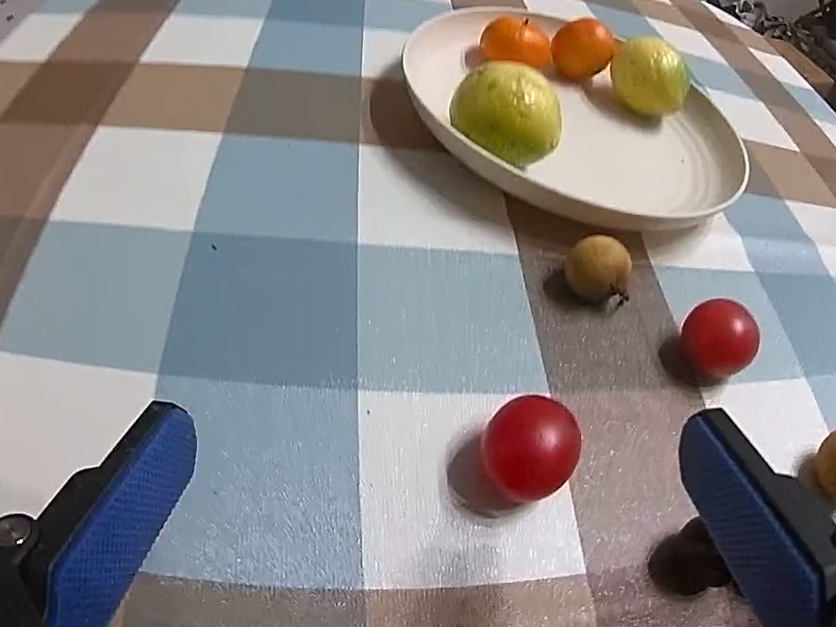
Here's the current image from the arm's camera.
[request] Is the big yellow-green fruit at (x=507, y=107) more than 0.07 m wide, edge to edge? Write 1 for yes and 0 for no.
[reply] 0
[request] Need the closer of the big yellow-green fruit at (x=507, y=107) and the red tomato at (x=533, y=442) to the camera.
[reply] red tomato
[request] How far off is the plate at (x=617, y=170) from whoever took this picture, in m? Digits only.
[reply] 0.291
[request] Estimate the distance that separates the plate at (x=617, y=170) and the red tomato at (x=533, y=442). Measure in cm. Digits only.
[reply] 18.1
